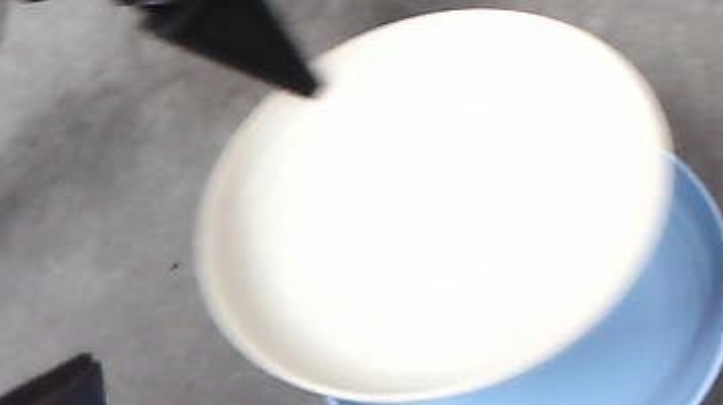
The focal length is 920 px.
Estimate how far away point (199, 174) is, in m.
0.544
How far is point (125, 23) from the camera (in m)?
0.641
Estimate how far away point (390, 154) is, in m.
0.410
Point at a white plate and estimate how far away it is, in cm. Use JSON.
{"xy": [422, 226], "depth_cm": 39.2}
